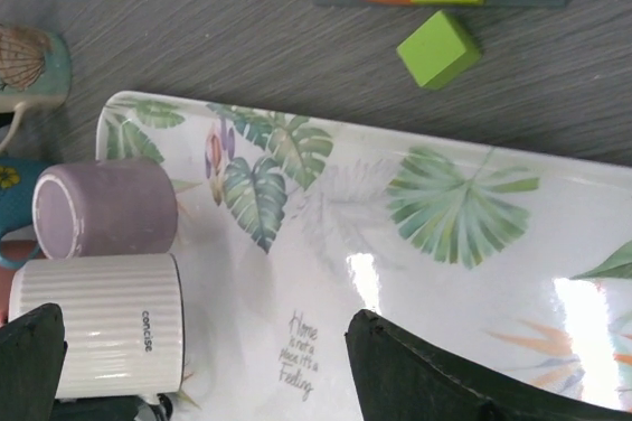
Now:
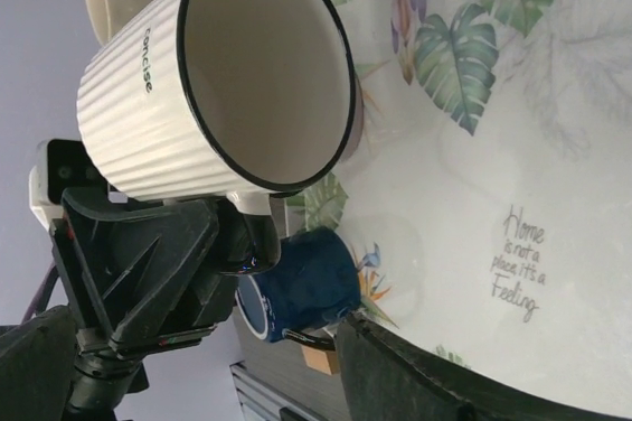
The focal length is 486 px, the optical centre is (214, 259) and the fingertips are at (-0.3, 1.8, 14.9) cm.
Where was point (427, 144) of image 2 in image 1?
[230, 253]
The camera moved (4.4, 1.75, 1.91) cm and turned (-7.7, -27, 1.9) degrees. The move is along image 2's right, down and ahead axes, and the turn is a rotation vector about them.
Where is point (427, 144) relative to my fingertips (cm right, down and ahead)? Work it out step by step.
Match in image 1: (230, 253)
Lens distortion: small
Without the rotation = (230, 253) rotated by (7.7, 27, -1.9) degrees = (483, 175)
Disparity in x = 483 - 427 = 56 px
Pixels from centre = 483 - 214 = 269 px
Depth = (focal length * move right - pixels from centre * move ahead) / disparity = (486 * 4.4 - 269 * 1.91) / 56 = (2138.4 - 513.79) / 56 = 1624.61 / 56 = 29.0 cm
Right of the camera = (x - centre x) * depth / focal length = (427 - 214) * 29.0 / 486 = 12.7 cm
Down from the camera = (y - centre y) * depth / focal length = (144 - 259) * 29.0 / 486 = -6.9 cm
Offset = (right, down, depth) - fingertips = (12.7, -6.9, 29.0) - (-0.3, 1.8, 14.9) = (13.0, -8.7, 14.1) cm
Between the fingers? no
